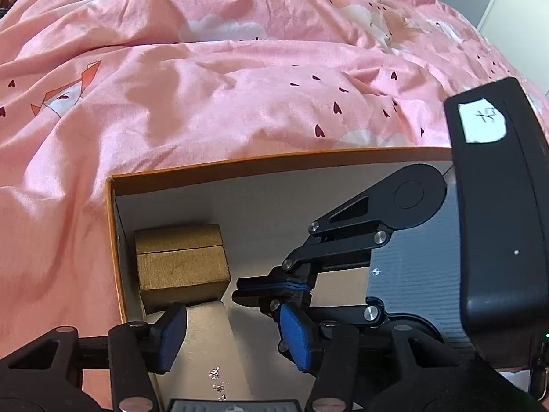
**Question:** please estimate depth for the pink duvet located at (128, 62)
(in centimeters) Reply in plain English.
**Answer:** The pink duvet located at (128, 62) lies at roughly 35.1 centimeters from the camera.

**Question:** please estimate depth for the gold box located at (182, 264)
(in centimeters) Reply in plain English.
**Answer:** The gold box located at (182, 264) lies at roughly 21.1 centimeters from the camera.

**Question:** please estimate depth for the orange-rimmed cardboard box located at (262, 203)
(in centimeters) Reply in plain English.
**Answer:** The orange-rimmed cardboard box located at (262, 203) lies at roughly 23.0 centimeters from the camera.

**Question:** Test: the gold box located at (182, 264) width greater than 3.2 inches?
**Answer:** No

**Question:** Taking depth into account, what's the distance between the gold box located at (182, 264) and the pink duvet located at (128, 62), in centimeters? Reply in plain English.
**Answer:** From the gold box located at (182, 264) to the pink duvet located at (128, 62) it is 28.5 centimeters.

